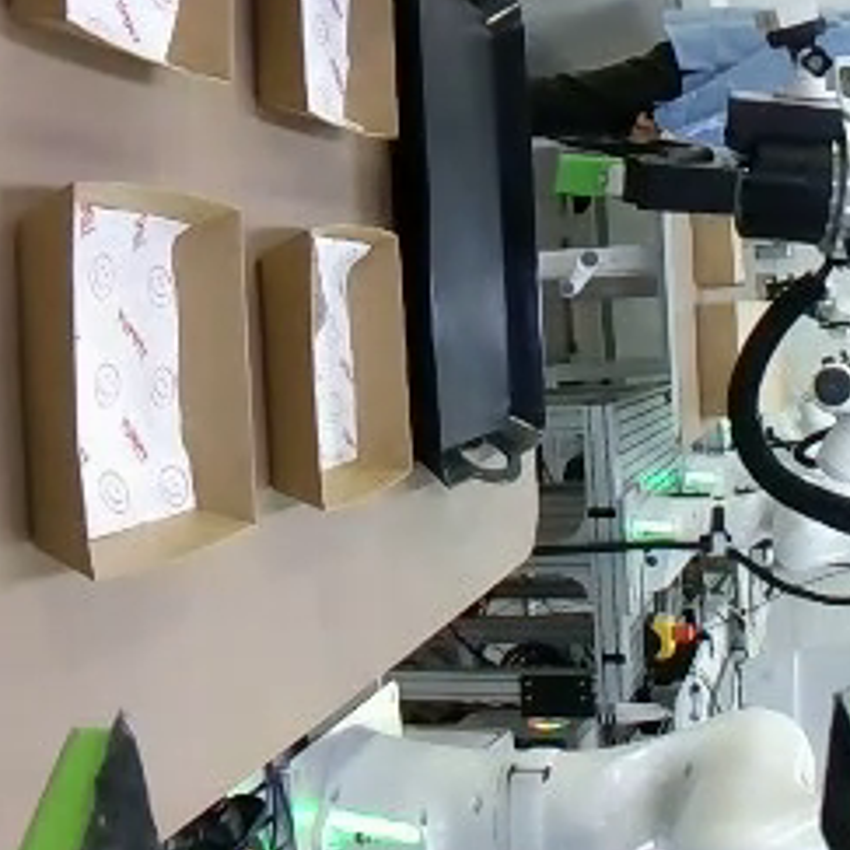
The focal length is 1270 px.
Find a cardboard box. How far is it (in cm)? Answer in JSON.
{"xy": [211, 250], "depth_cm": 56.3}
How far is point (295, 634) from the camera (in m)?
0.671
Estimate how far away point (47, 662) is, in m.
0.450
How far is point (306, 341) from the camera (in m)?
0.657
